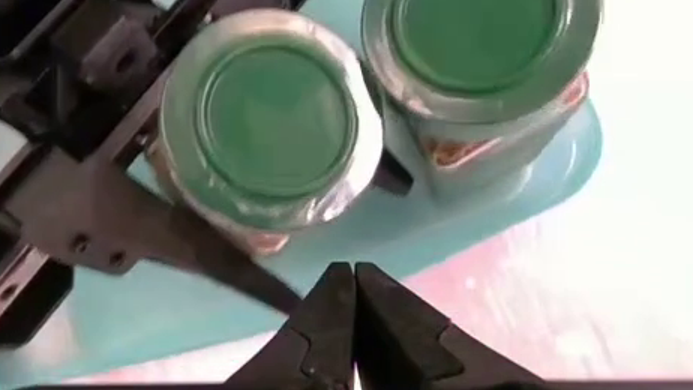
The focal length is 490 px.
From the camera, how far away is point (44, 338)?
0.248 meters

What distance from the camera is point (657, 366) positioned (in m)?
0.174

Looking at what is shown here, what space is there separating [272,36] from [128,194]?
61mm

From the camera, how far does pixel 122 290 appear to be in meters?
0.240

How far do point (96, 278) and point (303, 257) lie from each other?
117 mm

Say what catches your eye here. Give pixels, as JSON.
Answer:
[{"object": "lid", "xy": [185, 185]}]

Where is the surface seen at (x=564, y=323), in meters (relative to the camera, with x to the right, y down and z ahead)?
(0.079, 0.047, 0.184)

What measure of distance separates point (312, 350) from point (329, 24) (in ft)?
0.652

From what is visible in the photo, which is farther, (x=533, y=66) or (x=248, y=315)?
(x=248, y=315)

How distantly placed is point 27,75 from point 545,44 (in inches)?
4.97

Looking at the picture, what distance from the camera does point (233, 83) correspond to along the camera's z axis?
0.364ft

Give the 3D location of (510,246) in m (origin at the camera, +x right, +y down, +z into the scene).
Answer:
(0.063, 0.020, 0.194)

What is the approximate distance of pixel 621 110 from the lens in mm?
194

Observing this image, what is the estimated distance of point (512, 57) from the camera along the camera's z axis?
10.1 cm

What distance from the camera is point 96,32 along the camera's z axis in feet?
0.409

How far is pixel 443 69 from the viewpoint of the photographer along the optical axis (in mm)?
103

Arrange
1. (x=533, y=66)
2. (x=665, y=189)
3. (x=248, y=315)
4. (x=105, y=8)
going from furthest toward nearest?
(x=248, y=315) → (x=665, y=189) → (x=105, y=8) → (x=533, y=66)

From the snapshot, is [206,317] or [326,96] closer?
[326,96]
